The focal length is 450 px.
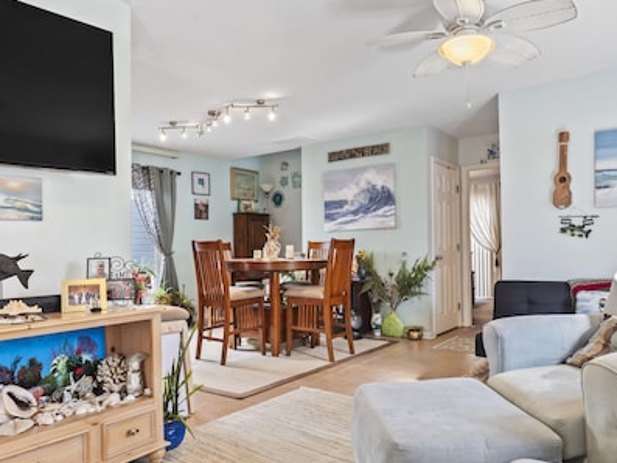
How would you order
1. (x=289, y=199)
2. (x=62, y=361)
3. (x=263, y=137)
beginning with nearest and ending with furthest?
(x=62, y=361), (x=263, y=137), (x=289, y=199)

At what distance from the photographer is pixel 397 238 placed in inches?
209

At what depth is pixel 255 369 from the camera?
12.5 feet

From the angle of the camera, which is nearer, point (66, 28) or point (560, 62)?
point (66, 28)

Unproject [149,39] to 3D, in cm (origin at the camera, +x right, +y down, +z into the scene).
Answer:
(-98, -119, 285)

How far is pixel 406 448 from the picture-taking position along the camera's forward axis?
1.41 metres

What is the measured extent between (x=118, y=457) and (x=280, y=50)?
8.34ft

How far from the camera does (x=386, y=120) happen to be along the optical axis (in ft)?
16.1

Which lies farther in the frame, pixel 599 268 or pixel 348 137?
pixel 348 137

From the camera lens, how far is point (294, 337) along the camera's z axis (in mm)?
4790

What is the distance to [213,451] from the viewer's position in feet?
7.43

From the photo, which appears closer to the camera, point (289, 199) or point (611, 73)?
point (611, 73)

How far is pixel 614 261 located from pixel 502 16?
2.30m

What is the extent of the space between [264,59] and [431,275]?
3.09 m

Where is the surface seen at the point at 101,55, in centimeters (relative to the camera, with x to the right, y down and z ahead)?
(-99, -85, 221)

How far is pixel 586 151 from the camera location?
3519 mm

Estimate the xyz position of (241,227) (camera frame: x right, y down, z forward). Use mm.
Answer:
(-1012, -52, 6877)

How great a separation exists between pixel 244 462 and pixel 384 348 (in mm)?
2698

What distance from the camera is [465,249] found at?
19.3 ft

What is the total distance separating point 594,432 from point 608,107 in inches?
113

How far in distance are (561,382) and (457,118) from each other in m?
3.57

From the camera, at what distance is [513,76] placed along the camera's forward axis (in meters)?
3.57

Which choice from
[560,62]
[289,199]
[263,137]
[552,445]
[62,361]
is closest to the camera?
[552,445]
